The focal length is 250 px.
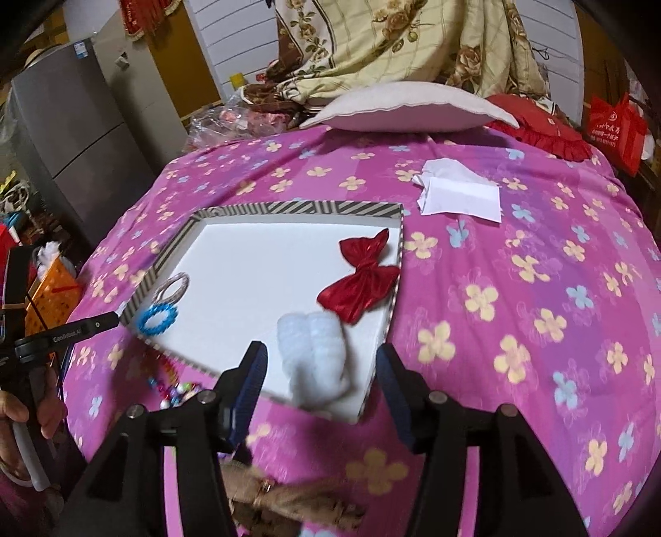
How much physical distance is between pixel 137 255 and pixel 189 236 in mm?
148

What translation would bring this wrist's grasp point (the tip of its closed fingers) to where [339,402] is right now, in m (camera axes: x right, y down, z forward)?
(0.016, 0.061, 0.058)

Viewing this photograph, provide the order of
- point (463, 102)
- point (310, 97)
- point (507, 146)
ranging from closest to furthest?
point (463, 102), point (507, 146), point (310, 97)

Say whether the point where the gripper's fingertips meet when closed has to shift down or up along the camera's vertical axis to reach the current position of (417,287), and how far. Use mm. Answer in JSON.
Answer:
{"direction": "up", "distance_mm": 31}

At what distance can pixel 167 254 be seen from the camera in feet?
1.115

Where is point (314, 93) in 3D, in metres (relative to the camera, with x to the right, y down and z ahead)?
(-0.015, -0.618, 0.657)

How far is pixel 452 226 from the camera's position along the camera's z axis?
0.274 meters

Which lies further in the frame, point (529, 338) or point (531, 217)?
point (531, 217)

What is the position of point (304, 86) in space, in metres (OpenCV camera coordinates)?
(-0.048, -0.656, 0.662)

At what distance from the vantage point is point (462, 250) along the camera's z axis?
250 millimetres

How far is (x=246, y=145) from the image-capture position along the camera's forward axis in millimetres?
672

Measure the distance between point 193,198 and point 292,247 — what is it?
1.188ft

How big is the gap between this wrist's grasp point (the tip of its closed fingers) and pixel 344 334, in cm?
10.0

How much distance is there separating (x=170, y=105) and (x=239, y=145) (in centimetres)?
93.6

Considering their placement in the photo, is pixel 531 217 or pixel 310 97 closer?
pixel 531 217

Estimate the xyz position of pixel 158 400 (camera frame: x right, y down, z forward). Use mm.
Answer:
(-182, 133, 222)

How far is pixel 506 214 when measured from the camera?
0.270m

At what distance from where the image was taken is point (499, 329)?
186 mm

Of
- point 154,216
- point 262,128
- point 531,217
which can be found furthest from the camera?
point 262,128

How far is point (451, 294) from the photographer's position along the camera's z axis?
0.728 ft

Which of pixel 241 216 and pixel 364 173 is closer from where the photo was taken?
pixel 241 216

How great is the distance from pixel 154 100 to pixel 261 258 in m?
1.607

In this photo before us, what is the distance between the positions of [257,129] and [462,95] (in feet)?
2.231

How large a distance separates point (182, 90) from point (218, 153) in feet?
2.638

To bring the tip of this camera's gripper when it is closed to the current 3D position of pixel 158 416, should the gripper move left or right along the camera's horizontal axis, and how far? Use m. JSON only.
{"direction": "left", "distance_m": 0.058}

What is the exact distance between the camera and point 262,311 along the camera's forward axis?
0.866 ft

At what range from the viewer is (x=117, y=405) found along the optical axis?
223mm
